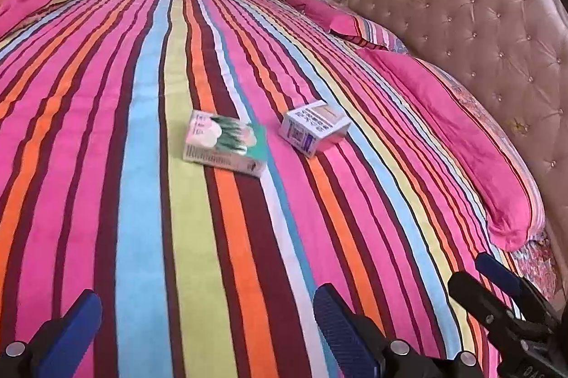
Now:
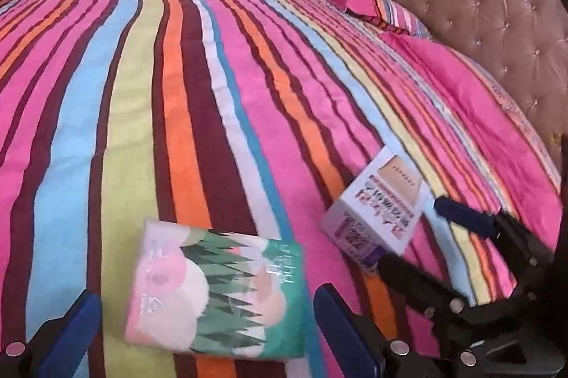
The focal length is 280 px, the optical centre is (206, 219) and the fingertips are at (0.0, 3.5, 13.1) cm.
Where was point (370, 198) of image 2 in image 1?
[304, 116]
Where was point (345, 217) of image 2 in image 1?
[290, 123]
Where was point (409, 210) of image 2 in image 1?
[330, 124]
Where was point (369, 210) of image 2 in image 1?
[303, 119]
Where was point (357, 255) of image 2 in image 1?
[300, 145]
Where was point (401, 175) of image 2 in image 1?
[327, 111]
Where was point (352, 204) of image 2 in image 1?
[293, 117]
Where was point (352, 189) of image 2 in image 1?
[293, 111]
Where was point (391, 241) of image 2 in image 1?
[315, 131]
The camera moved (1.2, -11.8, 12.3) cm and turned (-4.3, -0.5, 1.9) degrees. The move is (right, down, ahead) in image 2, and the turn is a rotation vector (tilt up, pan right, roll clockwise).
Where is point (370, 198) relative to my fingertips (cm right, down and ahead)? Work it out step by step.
In image 1: (304, 116)
Lens distortion: too large to triangulate
Depth ≈ 13.1 cm
Right of the camera ≈ 8.8 cm
Down from the camera ≈ -1.1 cm
From the fingertips = (right, down, depth) - fingertips = (8.8, -1.1, 13.1) - (0.0, 3.5, 13.1) = (8.8, -4.6, 0.0) cm
Between the fingers? no
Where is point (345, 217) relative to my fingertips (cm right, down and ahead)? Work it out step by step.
In image 1: (290, 123)
Lens distortion: too large to triangulate
Depth ≈ 13.2 cm
Right of the camera ≈ 7.2 cm
Down from the camera ≈ -0.1 cm
From the fingertips = (right, down, depth) - fingertips = (7.2, -0.1, 13.2) - (0.0, 3.5, 13.1) = (7.2, -3.6, 0.1) cm
Between the fingers? no
